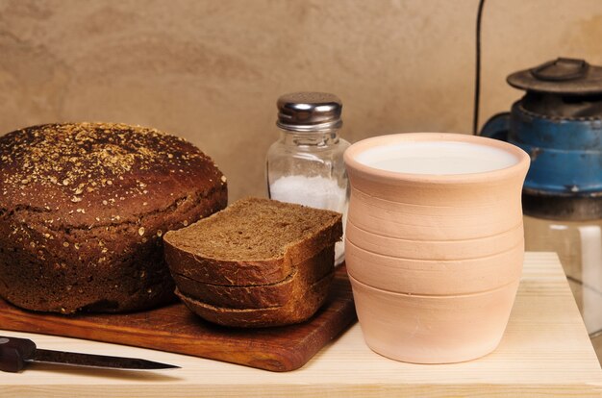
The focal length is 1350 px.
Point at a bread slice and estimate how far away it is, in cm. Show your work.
Pixel: (250, 242)
Edge pixels: (165, 258), (340, 225)
Size in the image = √((340 − 165)² + (258 − 225)²) = 178 px
Real size ≈ 10.3 cm
Depth = focal length × real size ÷ size in the image = 1350 × 10.3 ÷ 178 = 78.1 cm
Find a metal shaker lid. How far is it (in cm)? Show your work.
Pixel: (309, 111)
Edge pixels: (278, 111), (340, 111)
Size in the image = 340 − 278 = 62 px
Real size ≈ 4.1 cm
Depth = focal length × real size ÷ size in the image = 1350 × 4.1 ÷ 62 = 89.3 cm
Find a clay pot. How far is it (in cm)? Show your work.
Pixel: (435, 242)
Edge pixels: (431, 361), (437, 133)
Size in the image = √((437 − 431)² + (361 − 133)²) = 228 px
Real size ≈ 12.4 cm
Depth = focal length × real size ÷ size in the image = 1350 × 12.4 ÷ 228 = 73.4 cm
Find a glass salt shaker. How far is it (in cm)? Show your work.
Pixel: (309, 156)
Edge pixels: (301, 92), (336, 263)
Size in the image = √((336 − 301)² + (263 − 92)²) = 175 px
Real size ≈ 11.6 cm
Depth = focal length × real size ÷ size in the image = 1350 × 11.6 ÷ 175 = 89.5 cm
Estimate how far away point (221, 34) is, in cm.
113.6
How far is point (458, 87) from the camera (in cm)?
113.3
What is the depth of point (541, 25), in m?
1.106
